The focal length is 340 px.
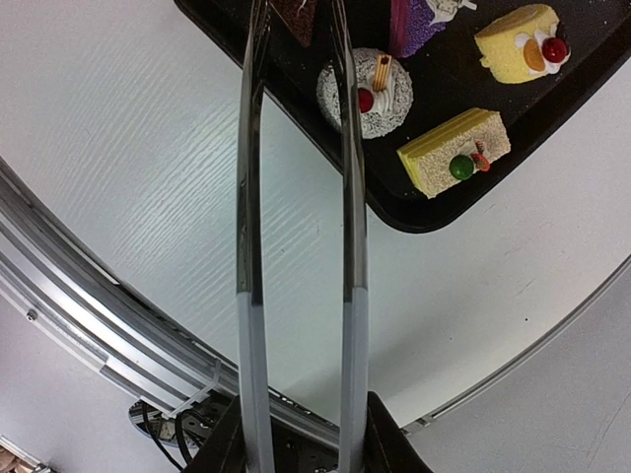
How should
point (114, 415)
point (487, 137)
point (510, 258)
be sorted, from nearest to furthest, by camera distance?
1. point (487, 137)
2. point (510, 258)
3. point (114, 415)

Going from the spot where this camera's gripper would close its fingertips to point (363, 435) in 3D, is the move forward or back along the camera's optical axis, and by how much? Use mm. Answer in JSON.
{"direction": "back", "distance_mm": 19}

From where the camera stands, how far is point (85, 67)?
17.0 centimetres

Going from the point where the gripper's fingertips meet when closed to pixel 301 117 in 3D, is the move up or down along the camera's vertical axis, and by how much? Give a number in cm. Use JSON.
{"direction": "up", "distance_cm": 11.7}

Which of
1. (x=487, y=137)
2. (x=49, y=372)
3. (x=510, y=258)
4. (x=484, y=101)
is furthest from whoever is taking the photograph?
(x=49, y=372)

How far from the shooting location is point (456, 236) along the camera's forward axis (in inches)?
9.55

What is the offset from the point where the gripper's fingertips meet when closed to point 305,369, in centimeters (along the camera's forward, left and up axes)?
(20.2, 0.3, -6.9)

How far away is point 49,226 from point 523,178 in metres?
0.378

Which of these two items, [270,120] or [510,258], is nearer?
[270,120]

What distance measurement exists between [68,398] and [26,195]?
24.6 centimetres

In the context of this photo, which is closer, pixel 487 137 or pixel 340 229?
pixel 487 137

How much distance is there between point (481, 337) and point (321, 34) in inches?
11.69

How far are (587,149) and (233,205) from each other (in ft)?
0.958

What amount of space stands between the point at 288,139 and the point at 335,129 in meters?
0.030

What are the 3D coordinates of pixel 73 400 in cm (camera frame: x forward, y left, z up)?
(29.8, 27.5, -19.1)

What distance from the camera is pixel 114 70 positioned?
0.572 ft

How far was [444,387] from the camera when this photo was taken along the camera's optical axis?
0.326 meters

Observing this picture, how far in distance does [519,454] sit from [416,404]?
146mm

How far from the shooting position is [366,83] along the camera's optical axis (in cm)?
16.2

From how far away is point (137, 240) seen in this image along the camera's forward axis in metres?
0.229

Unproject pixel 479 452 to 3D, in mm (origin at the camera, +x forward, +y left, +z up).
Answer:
(317, -207, -261)

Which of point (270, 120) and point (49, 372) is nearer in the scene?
point (270, 120)

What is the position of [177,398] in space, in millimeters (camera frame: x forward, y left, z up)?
(293, 129, -160)

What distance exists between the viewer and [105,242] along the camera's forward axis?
228 millimetres

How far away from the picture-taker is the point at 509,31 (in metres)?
0.142

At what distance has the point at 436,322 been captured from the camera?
28.0 cm

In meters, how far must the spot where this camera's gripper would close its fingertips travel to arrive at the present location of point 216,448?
0.035
